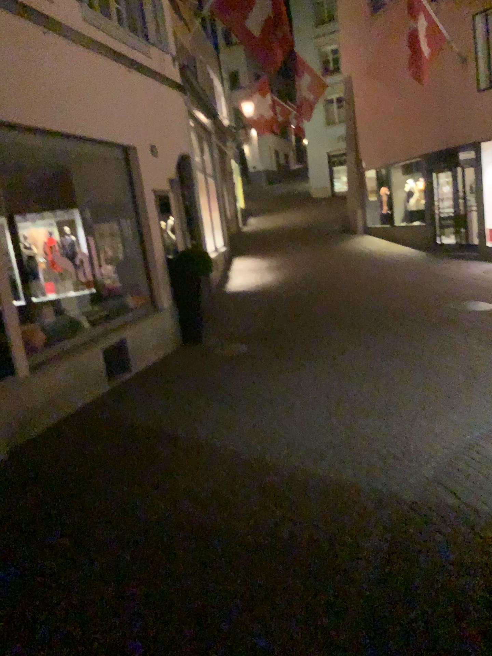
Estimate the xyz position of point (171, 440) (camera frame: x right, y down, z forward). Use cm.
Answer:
(-58, 96, 440)

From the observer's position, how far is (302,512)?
10.6ft

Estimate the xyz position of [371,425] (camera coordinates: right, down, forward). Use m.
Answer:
(1.06, 0.88, 4.62)

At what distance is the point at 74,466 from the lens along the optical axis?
4.03 m

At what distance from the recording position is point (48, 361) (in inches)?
193

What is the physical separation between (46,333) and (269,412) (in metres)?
2.12

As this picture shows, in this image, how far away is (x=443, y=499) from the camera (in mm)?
3303

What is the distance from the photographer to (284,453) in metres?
4.11

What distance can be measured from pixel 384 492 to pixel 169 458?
5.16 feet

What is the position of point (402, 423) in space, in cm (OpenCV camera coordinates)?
(133, 86, 467)

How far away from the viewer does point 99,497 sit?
3.54m

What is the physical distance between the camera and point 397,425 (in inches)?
182

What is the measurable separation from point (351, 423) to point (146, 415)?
1.80 meters

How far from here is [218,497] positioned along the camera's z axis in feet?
11.4

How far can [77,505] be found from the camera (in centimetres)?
346
